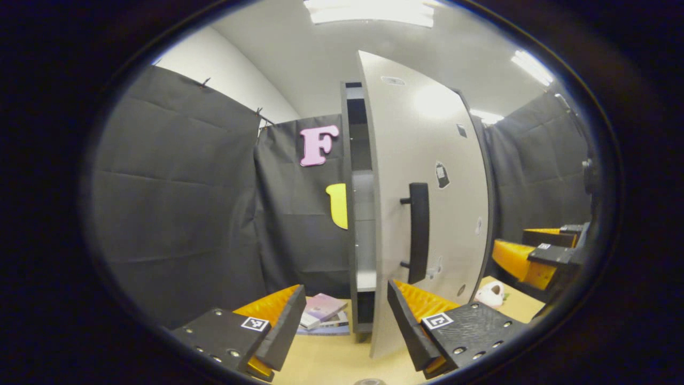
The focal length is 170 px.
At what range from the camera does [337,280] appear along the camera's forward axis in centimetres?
96.6

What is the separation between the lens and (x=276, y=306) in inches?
3.68

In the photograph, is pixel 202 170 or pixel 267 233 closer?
pixel 202 170

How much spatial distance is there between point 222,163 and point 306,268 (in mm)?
929

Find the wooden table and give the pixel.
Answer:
[331,358]

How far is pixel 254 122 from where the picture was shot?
116.9 centimetres

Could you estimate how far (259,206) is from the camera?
1.065 m

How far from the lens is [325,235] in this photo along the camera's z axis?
1.001m

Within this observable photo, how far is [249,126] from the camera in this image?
1.104m

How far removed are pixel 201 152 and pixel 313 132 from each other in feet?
2.495

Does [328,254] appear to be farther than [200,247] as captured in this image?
Yes

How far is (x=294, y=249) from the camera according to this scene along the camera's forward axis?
3.311ft

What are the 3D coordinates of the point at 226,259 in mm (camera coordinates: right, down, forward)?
(-680, 434, 780)

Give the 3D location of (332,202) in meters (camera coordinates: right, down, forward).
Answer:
(-0.051, 0.053, 1.015)

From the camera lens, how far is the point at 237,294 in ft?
2.505

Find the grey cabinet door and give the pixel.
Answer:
(433, 176)

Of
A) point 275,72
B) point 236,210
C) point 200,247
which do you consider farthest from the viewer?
point 275,72

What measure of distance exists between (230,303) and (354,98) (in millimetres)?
1334

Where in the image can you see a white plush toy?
(490, 294)

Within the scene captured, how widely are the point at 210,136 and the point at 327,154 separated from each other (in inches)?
30.86
